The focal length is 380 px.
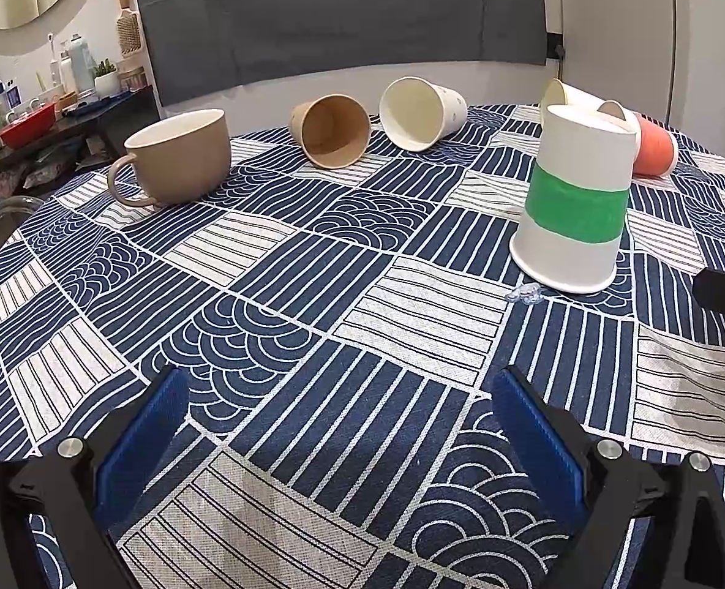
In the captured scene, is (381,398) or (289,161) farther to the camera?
(289,161)

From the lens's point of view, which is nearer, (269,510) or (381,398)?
(269,510)

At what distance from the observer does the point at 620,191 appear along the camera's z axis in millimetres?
156

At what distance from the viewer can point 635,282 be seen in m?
0.19

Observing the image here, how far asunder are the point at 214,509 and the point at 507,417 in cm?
10.7

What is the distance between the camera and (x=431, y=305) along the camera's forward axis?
194 mm

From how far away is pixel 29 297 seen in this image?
21.7 centimetres

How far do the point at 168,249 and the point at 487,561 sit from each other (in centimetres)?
27.1

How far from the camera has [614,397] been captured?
139mm

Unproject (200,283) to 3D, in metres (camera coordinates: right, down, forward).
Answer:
(-0.101, -0.006, 0.220)

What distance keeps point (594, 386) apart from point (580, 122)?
123 mm

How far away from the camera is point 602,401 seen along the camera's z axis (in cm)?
13.9

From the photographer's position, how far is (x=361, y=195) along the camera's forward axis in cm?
29.3

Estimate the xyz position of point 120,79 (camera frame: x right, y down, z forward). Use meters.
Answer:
(-0.633, -0.554, 0.719)

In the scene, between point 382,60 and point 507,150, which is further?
point 382,60

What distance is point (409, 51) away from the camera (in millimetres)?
855

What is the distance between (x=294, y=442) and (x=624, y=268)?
22.0cm
